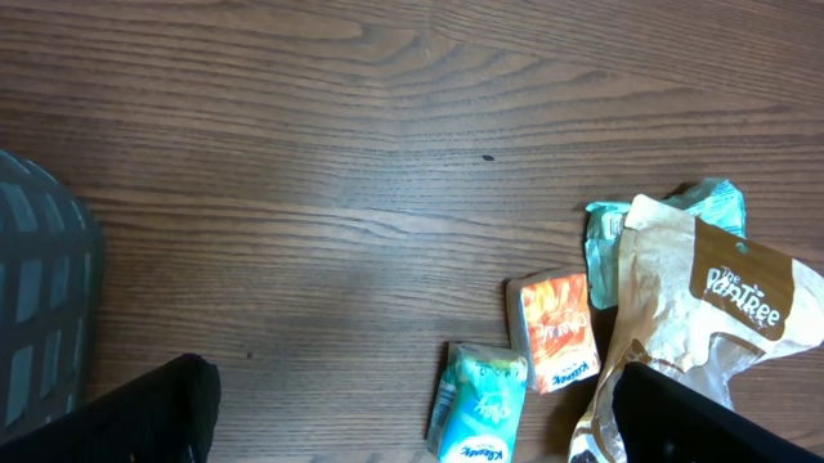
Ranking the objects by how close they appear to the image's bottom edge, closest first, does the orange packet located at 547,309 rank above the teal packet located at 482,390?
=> no
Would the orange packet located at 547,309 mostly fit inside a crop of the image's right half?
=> yes
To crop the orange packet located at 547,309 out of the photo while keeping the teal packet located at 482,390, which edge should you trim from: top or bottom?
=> top
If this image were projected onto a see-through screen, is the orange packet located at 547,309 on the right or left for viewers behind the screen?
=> left
